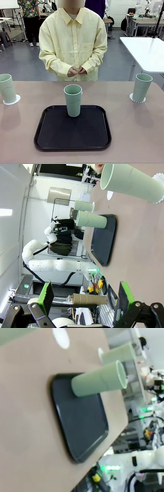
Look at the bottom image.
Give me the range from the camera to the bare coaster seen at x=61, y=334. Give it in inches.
25.6 in

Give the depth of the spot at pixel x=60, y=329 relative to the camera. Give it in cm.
65.1 cm

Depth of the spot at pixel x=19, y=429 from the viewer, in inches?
15.5 in

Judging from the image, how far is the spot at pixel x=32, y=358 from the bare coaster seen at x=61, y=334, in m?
0.216 m

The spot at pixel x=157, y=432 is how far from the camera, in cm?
242.9 cm

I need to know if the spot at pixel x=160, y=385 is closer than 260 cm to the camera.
Yep

